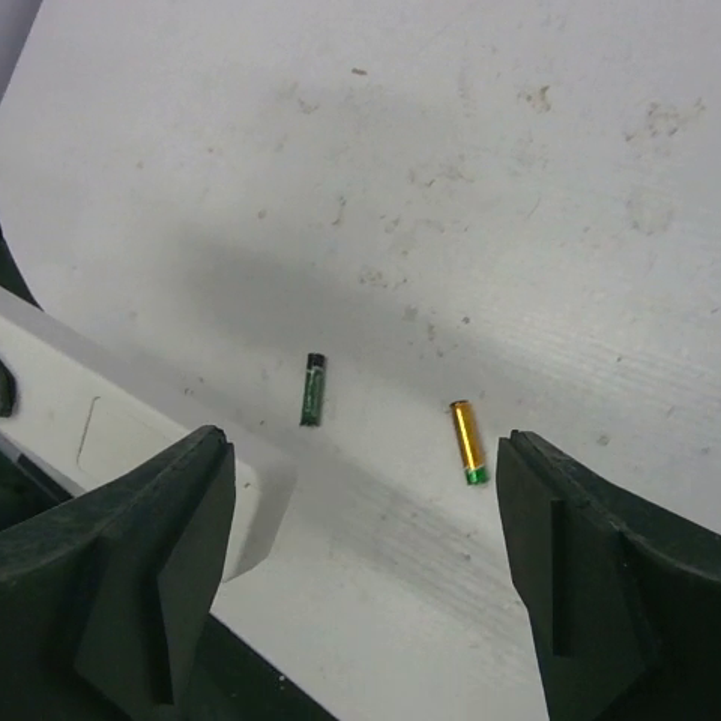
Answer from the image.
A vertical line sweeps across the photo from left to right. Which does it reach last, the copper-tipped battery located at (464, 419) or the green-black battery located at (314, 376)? the copper-tipped battery
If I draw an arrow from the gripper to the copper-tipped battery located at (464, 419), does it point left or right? right
